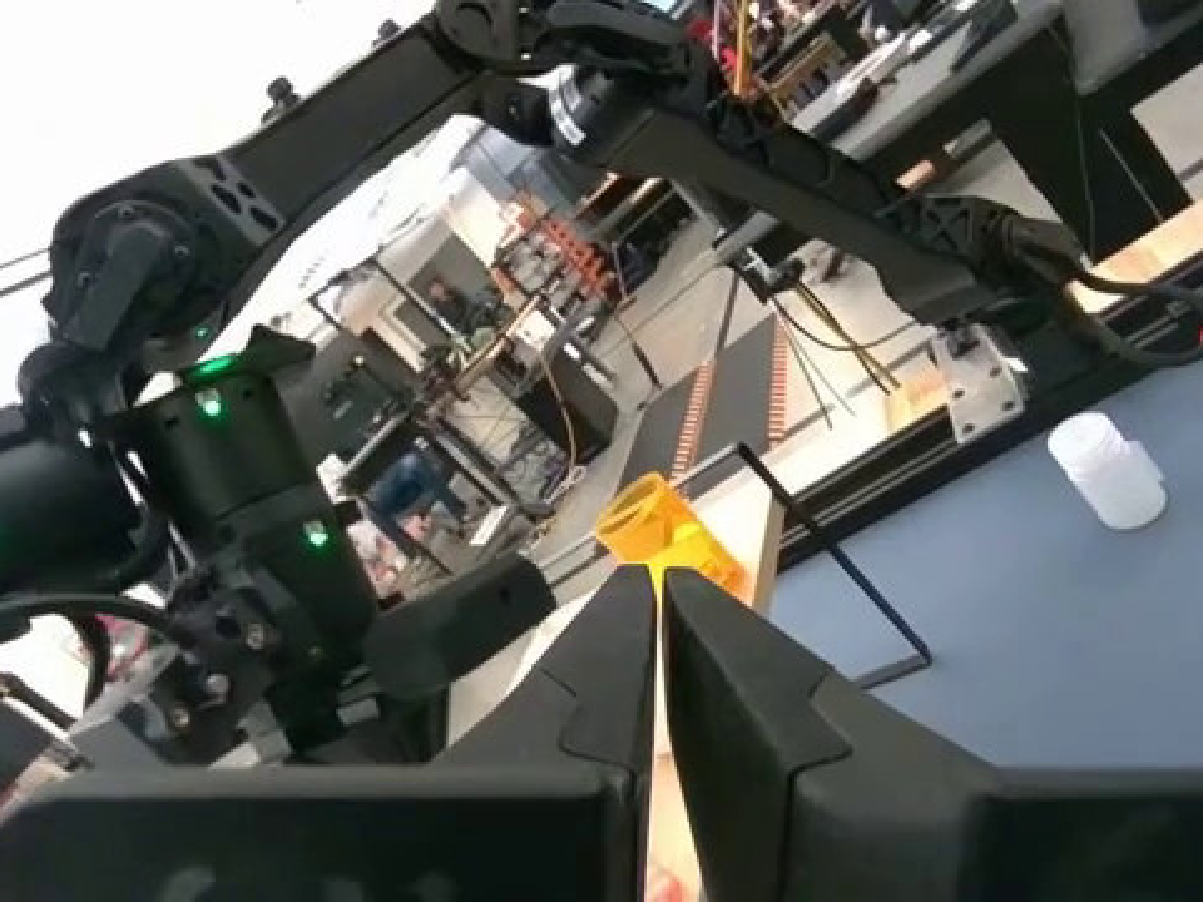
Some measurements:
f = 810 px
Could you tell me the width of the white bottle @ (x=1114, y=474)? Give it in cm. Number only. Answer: 3.8
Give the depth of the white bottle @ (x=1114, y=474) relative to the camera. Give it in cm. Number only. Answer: 42.0
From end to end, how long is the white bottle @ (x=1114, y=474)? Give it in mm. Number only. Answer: 70
